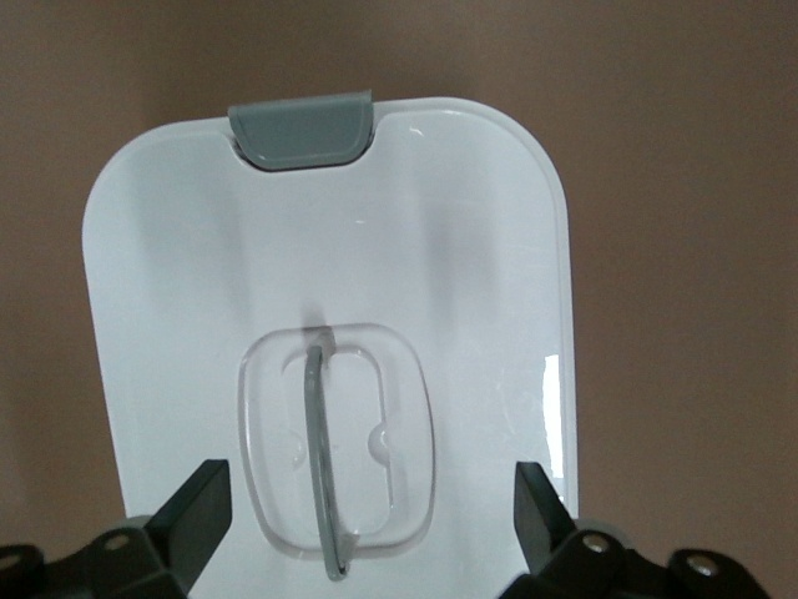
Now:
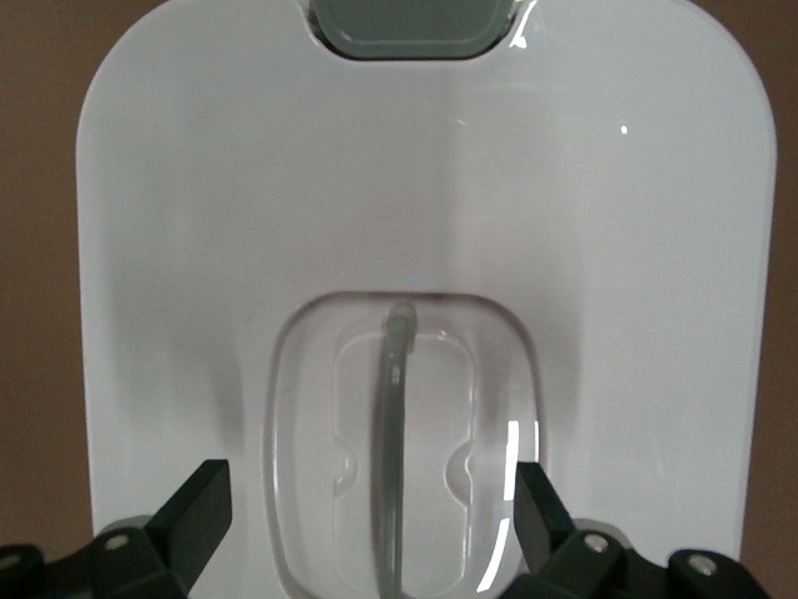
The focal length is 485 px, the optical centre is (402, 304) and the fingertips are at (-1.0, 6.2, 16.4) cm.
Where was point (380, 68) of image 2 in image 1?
[287, 176]
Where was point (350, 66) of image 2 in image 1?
[267, 176]
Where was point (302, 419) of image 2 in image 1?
[265, 419]
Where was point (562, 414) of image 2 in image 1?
[444, 399]
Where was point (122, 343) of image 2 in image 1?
[131, 378]
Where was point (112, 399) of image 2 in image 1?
[128, 419]
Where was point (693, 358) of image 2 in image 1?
[526, 354]
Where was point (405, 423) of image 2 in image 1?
[327, 418]
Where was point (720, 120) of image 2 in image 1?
[522, 195]
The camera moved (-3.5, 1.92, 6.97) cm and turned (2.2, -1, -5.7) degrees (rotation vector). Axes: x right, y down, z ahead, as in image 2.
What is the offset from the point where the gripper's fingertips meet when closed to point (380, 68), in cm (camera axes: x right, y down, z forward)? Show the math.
In image 1: (287, 176)
Lens distortion: small
Without the rotation = (287, 176) rotated by (-2.2, 1, 5.7) degrees = (309, 186)
Shift in y = 186 - 68 = 118 px
Pixels from centre = 186 - 304 = -118 px
Depth = (focal length · move down - pixels from centre · move ahead) / shift = (485 · 1.92 - (-118) · 6.97) / 118 = (931.2 - (-822.46)) / 118 = 1753.66 / 118 = 14.9 cm
Right of the camera = (x - centre x) · depth / focal length = (380 - 402) · 14.9 / 485 = -0.7 cm
Down from the camera = (y - centre y) · depth / focal length = (68 - 304) · 14.9 / 485 = -7.3 cm
From the fingertips = (right, down, depth) - fingertips = (-0.7, -7.3, 14.9) - (-1.0, 6.2, 16.4) = (0.3, -13.5, -1.5) cm
Between the fingers? no
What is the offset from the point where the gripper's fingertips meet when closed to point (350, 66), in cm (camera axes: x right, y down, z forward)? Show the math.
In image 1: (267, 176)
Lens distortion: small
Without the rotation = (267, 176) rotated by (-2.2, 1, 5.7) degrees = (290, 184)
Shift in y = 184 - 66 = 118 px
Pixels from centre = 184 - 304 = -120 px
Depth = (focal length · move down - pixels from centre · move ahead) / shift = (485 · 1.92 - (-120) · 6.97) / 118 = (931.2 - (-836.4)) / 118 = 1767.6 / 118 = 15.0 cm
Right of the camera = (x - centre x) · depth / focal length = (350 - 402) · 15.0 / 485 = -1.6 cm
Down from the camera = (y - centre y) · depth / focal length = (66 - 304) · 15.0 / 485 = -7.4 cm
From the fingertips = (right, down, depth) - fingertips = (-1.6, -7.4, 15.0) - (-1.0, 6.2, 16.4) = (-0.6, -13.6, -1.4) cm
Between the fingers? no
